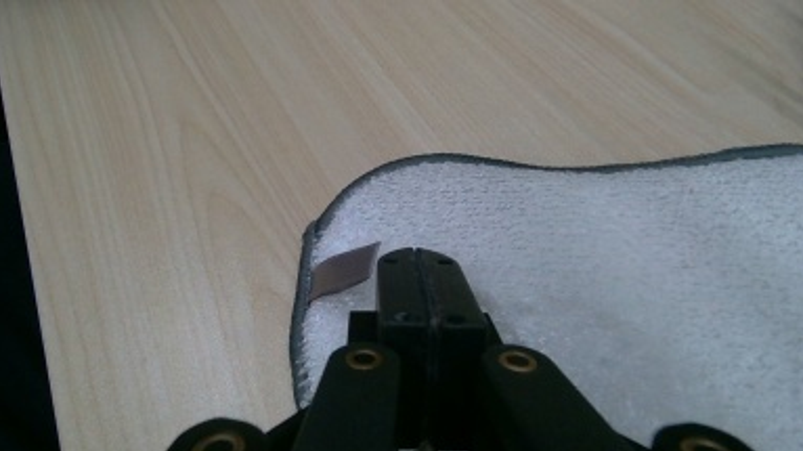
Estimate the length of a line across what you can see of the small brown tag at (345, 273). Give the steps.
Actual size ≈ 1.2 cm
Edges: (338, 253), (351, 287)
Size in the image = √((351 − 338)² + (287 − 253)²) = 36 px
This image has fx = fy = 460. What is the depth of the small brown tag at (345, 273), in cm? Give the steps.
Distance = focal length × actual size ÷ size in the image = 460 × 1.2 ÷ 36 = 15.3 cm
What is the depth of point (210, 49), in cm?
19.9
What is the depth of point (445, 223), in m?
0.143
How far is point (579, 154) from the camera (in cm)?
14.7
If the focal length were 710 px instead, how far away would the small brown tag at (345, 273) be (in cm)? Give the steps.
Distance = focal length × actual size ÷ size in the image = 710 × 1.2 ÷ 36 = 23.7 cm
